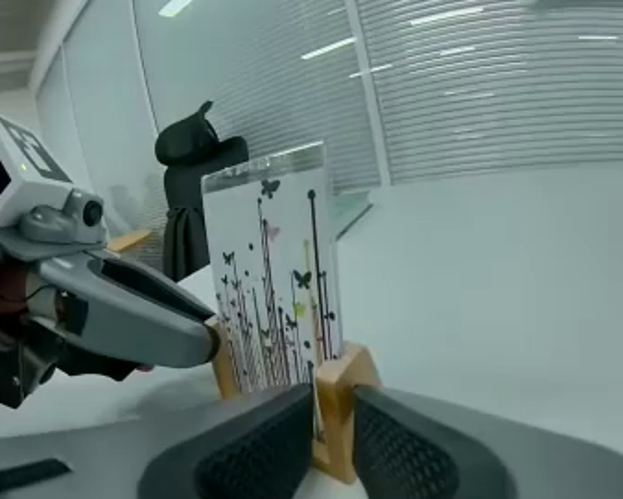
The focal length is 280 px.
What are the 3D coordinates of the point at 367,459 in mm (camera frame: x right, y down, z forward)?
(19, 77, 86)

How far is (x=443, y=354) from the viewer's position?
0.590ft

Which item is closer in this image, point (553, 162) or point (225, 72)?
point (553, 162)

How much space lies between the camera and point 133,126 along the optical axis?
1.441 m

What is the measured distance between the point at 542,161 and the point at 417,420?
0.908 meters

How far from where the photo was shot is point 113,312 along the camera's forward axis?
127 millimetres

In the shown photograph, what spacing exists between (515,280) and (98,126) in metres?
2.408

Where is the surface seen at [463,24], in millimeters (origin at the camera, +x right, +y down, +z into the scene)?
(424, -657, 603)

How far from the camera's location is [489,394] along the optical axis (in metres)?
0.136

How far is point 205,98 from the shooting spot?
1135mm

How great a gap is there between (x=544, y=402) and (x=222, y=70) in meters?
1.351

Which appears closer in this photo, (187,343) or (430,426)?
(430,426)

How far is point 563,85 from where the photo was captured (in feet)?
1.745

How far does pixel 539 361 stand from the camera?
140mm

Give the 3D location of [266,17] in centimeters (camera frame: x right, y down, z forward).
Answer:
(-18.6, -86.6, 86.6)

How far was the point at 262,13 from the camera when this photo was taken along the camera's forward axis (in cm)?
86.5

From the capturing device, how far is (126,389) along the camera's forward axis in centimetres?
22.8

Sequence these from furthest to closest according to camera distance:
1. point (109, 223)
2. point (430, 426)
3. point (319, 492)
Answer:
1. point (109, 223)
2. point (319, 492)
3. point (430, 426)

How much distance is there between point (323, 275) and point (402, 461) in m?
0.072

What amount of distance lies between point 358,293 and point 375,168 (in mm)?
714

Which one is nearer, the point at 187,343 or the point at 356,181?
the point at 187,343

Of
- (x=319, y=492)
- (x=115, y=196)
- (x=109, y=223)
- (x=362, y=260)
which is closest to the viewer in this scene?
(x=319, y=492)

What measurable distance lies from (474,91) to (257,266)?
870 millimetres
